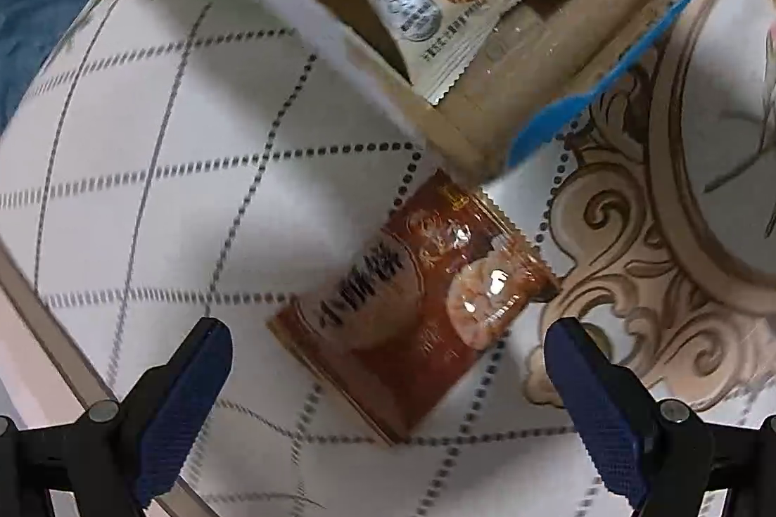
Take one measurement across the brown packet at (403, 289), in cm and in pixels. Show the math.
True span ≈ 5.7 cm
Edges: (363, 248), (475, 362)
Span in pixels = sqrt((475 - 363)^2 + (362 - 248)^2) = 160 px
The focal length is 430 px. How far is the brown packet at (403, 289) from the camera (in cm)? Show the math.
Distance from the camera = focal length * true span / span in pixels = 430 * 5.7 / 160 = 15.3 cm
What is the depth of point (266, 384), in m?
0.154
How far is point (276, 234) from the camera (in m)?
0.161
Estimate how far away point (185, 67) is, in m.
0.170
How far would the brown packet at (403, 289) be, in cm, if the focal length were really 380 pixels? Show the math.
Distance from the camera = focal length * true span / span in pixels = 380 * 5.7 / 160 = 13.5 cm
